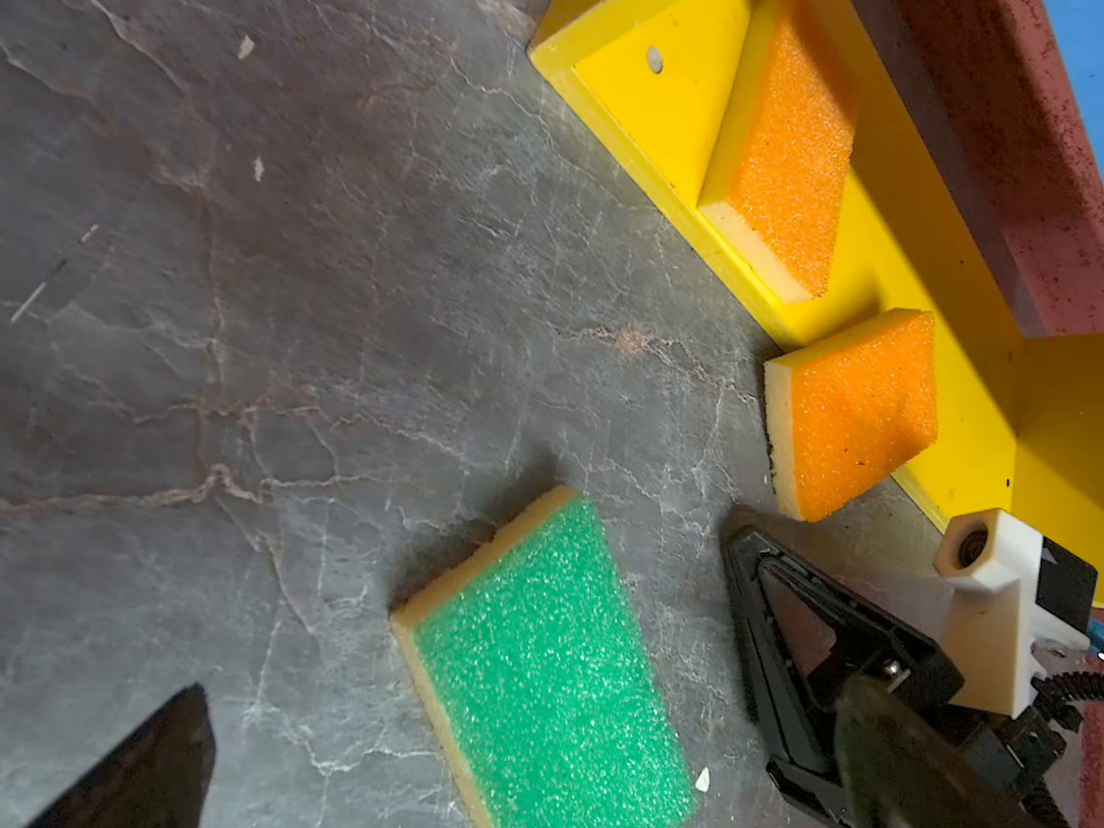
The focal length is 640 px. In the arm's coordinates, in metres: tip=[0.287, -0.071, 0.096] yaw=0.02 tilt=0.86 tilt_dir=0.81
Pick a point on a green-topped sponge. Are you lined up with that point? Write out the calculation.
Green-topped sponge: pixel (516, 633)
Going straight down, the gripper lands at: (296, 601)
Gap right in the image ≈ 0.057 m
Gap up in the image ≈ -0.013 m
Image right, in the arm's axes = (cos(yaw), sin(yaw)) = (cos(0.02), sin(0.02)) = (1.000, 0.020)
Image up, in the arm's axes = (-sin(yaw), cos(yaw)) = (-0.020, 1.000)
Move = gap right × image right + gap up × image up = 0.057 × (1.000, 0.020) + (-0.013) × (-0.020, 1.000) = (0.057, -0.012) m
Goal = tip + move = (0.287, -0.071) + (0.057, -0.012) = (0.344, -0.083) m
Length of the move = √(0.057² + (-0.012)²) = 0.058 m
Lined up (within 0.02 m)? 0.058 ≥ 0.02, so no
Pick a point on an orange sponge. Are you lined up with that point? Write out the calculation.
Orange sponge: pixel (850, 393)
Going straight down, the gripper lands at: (296, 601)
Gap right in the image ≈ 0.251 m
Gap up in the image ≈ 0.056 m
Image right, in the arm's axes = (cos(yaw), sin(yaw)) = (cos(0.02), sin(0.02)) = (1.000, 0.020)
Image up, in the arm's axes = (-sin(yaw), cos(yaw)) = (-0.020, 1.000)
Move = gap right × image right + gap up × image up = 0.251 × (1.000, 0.020) + 0.056 × (-0.020, 1.000) = (0.250, 0.061) m
Goal = tip + move = (0.287, -0.071) + (0.250, 0.061) = (0.537, -0.010) m
Length of the move = √(0.250² + 0.061²) = 0.257 m
Lined up (within 0.02 m)? 0.257 ≥ 0.02, so no
